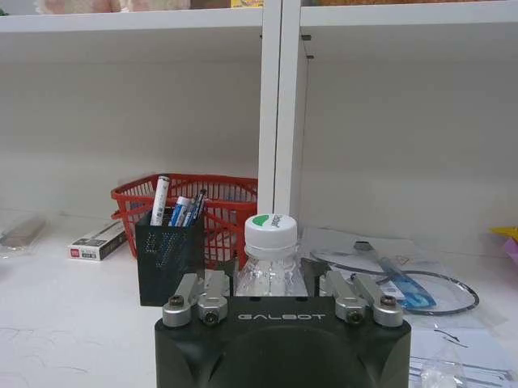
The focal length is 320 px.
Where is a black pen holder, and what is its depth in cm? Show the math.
Location: (168, 257)
Opposite edges: (137, 259), (203, 259)
Apparent size = 203 - 137 = 66 px
Real size: about 8.2 cm
Depth = focal length * real size / apparent size = 320 * 8.2 / 66 = 39.8 cm
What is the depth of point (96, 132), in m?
0.66
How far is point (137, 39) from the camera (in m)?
0.40
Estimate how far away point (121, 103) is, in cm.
62.9
